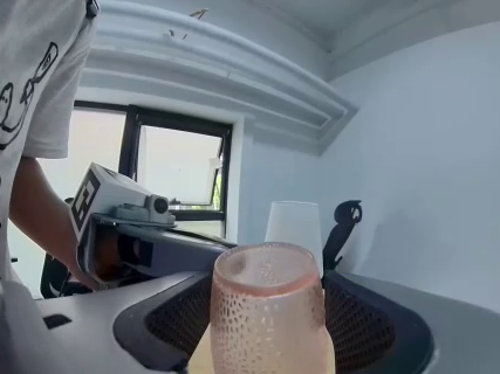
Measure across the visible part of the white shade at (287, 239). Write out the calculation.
True span ~ 12.2 cm
Opposite edges: (266, 239), (321, 239)
Span in pixels = 321 - 266 = 55 px
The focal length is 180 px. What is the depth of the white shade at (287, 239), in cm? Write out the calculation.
Distance = focal length * true span / span in pixels = 180 * 12.2 / 55 = 39.9 cm
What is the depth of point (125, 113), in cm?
121.2
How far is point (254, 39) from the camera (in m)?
1.50
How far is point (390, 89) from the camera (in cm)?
132.6
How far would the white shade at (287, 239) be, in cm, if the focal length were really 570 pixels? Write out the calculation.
Distance = focal length * true span / span in pixels = 570 * 12.2 / 55 = 126.4 cm
